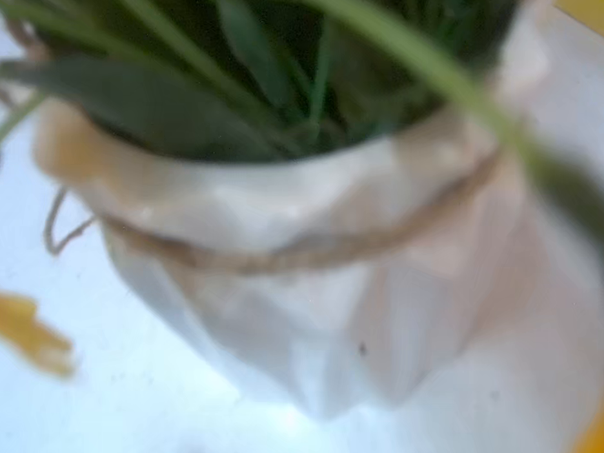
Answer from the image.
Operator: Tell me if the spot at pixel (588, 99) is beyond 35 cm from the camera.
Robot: no
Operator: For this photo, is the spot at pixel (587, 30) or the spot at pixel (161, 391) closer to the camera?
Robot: the spot at pixel (161, 391)
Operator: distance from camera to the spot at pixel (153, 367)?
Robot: about 12.4 cm
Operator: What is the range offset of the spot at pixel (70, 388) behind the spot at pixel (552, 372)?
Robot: about 2.4 cm
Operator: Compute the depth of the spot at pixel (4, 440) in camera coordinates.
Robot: about 12.1 cm
